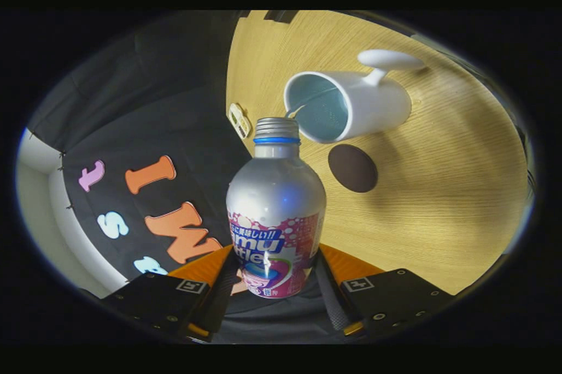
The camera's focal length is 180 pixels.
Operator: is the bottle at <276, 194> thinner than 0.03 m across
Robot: no
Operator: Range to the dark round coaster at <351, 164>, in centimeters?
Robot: 22.0 cm
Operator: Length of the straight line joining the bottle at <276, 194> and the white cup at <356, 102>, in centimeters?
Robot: 8.3 cm
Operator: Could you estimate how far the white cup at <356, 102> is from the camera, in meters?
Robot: 0.092 m
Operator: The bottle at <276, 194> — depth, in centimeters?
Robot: 9.4 cm
